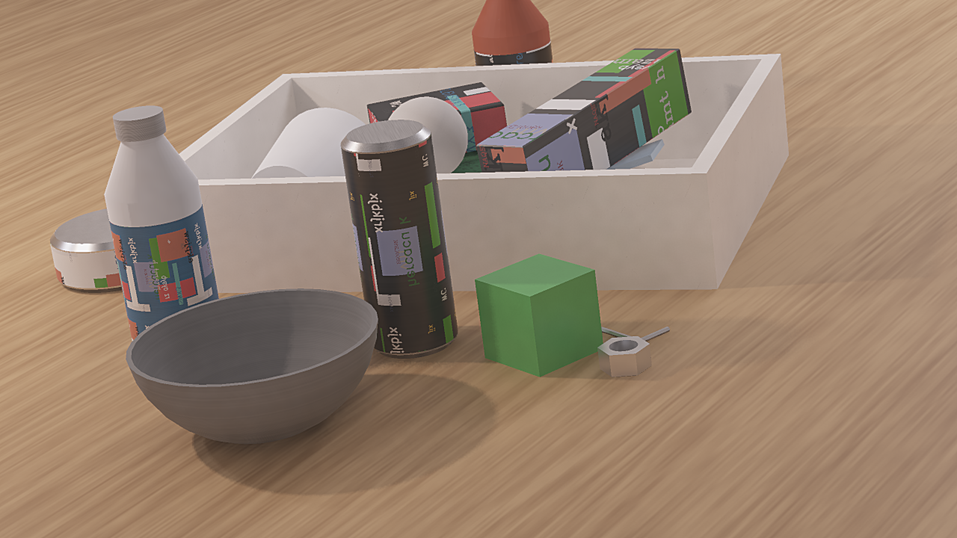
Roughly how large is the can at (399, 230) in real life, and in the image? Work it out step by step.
Physical size ~ 14.0 cm
Edge pixels: (383, 121), (418, 356)
Size in pixels = sqrt((418 - 383)**2 + (356 - 121)**2) = 238 px
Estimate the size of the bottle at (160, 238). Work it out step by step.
Physical size ~ 12.6 cm
Edge pixels: (136, 107), (174, 313)
Size in pixels = sqrt((174 - 136)**2 + (313 - 107)**2) = 209 px
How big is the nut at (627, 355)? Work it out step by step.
Physical size ~ 2.9 cm
Edge pixels: (599, 358), (649, 354)
Size in pixels = sqrt((649 - 599)**2 + (358 - 354)**2) = 50 px
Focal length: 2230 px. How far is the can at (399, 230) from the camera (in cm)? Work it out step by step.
Distance = focal length * physical size / size in pixels = 2230 * 14.0 / 238 = 131.2 cm
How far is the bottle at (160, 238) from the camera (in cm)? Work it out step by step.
Distance = focal length * physical size / size in pixels = 2230 * 12.6 / 209 = 134.4 cm
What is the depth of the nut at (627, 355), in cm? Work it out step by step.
Distance = focal length * physical size / size in pixels = 2230 * 2.9 / 50 = 129.3 cm
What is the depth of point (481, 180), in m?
1.385
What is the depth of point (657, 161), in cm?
160.9
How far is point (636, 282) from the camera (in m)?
1.379
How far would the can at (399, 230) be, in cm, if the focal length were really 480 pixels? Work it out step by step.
Distance = focal length * physical size / size in pixels = 480 * 14.0 / 238 = 28.2 cm
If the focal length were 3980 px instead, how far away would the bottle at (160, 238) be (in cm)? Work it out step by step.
Distance = focal length * physical size / size in pixels = 3980 * 12.6 / 209 = 239.9 cm
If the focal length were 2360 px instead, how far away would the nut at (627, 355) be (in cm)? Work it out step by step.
Distance = focal length * physical size / size in pixels = 2360 * 2.9 / 50 = 136.9 cm
